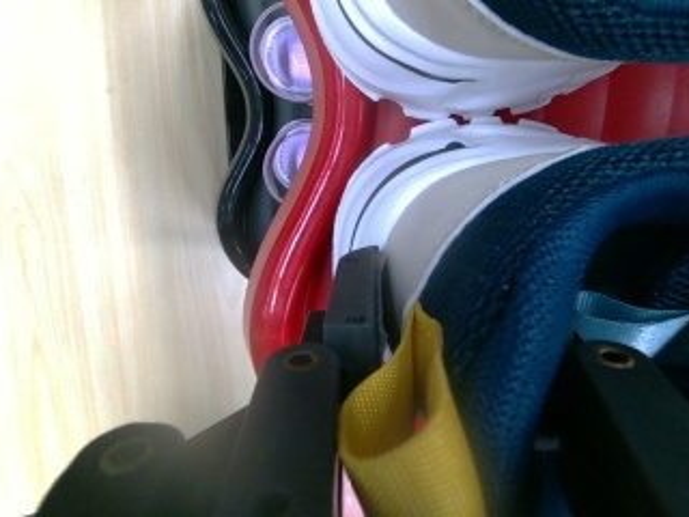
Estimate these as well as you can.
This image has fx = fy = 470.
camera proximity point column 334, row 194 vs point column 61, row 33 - Point column 334, row 194.
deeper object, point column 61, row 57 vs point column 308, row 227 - Point column 61, row 57.
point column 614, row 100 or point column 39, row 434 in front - Point column 614, row 100.
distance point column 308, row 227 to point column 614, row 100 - 10.3 cm.
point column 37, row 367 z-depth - 44.8 cm.
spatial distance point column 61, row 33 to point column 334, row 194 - 35.5 cm.
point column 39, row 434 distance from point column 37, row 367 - 6.8 cm.
